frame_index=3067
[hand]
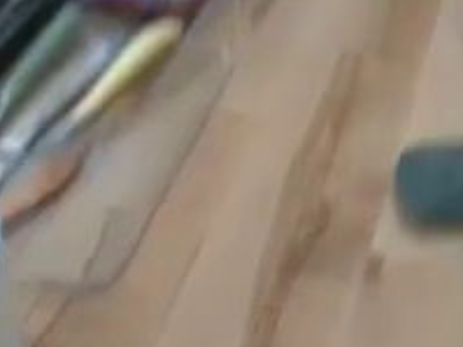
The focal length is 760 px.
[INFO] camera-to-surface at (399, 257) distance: 393 mm
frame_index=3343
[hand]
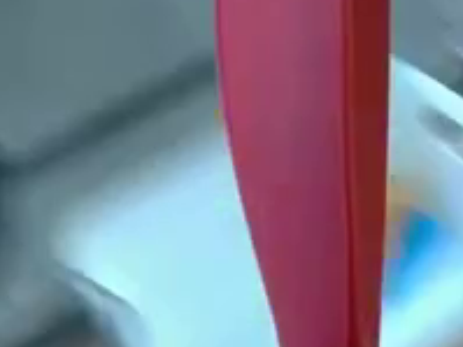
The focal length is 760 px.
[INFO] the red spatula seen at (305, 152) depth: 80 mm
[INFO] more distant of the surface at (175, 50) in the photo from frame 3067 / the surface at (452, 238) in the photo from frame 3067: the surface at (175, 50) in the photo from frame 3067
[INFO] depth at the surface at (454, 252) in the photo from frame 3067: 393 mm
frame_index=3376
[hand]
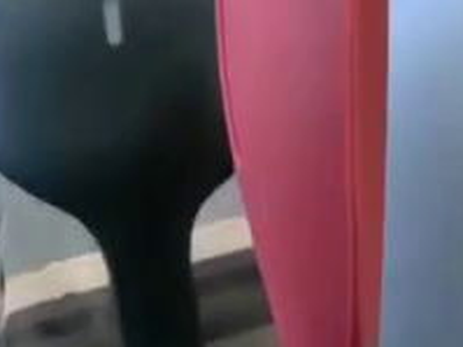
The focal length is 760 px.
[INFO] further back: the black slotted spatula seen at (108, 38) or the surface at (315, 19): the black slotted spatula seen at (108, 38)
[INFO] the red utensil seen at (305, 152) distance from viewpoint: 79 mm
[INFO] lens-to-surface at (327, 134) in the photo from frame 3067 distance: 468 mm
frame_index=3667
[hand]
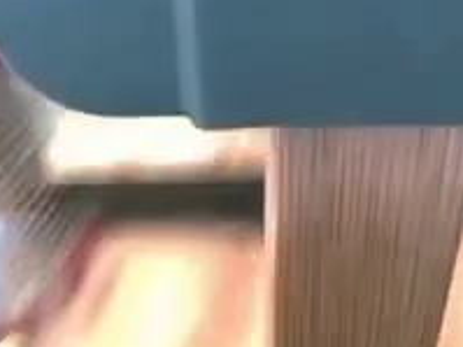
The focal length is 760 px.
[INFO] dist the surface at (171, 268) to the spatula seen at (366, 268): 550 mm
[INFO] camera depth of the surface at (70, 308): 581 mm
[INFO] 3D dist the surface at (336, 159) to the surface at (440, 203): 11 mm
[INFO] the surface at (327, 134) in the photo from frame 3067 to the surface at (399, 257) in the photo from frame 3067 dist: 105 mm
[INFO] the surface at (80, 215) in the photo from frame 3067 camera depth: 430 mm
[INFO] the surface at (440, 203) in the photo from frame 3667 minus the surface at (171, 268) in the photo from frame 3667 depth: -545 mm
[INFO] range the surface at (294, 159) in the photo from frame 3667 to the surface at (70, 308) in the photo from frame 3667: 541 mm
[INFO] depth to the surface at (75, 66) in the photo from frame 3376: 151 mm
